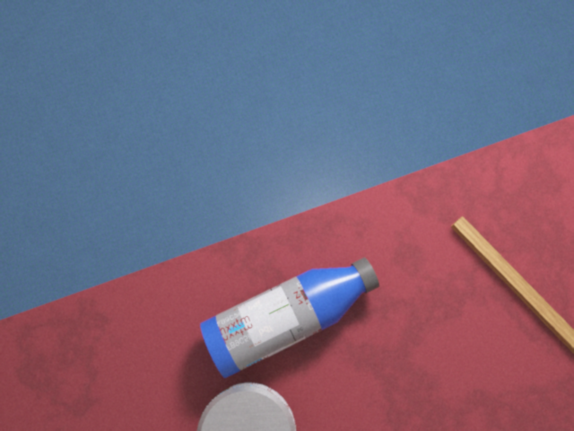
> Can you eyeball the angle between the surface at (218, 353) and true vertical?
Approximately 79°.
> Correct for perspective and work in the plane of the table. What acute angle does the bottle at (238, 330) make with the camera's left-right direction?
Approximately 26°.
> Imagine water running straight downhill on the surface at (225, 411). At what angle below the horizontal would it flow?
Approximately 0°.
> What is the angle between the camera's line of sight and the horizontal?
Approximately 78°.
